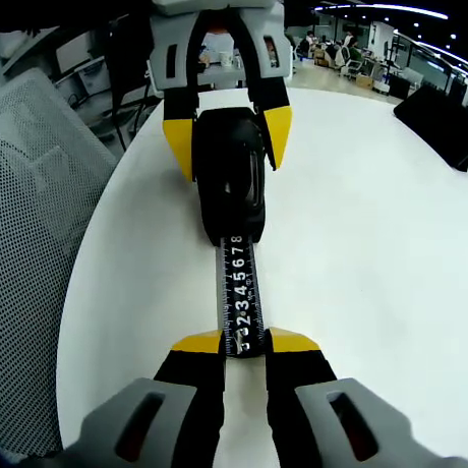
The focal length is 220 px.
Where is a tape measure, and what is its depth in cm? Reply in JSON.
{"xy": [241, 297], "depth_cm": 13.2}
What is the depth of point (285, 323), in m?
0.127
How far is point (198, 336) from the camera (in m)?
0.090
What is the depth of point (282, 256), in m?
0.157
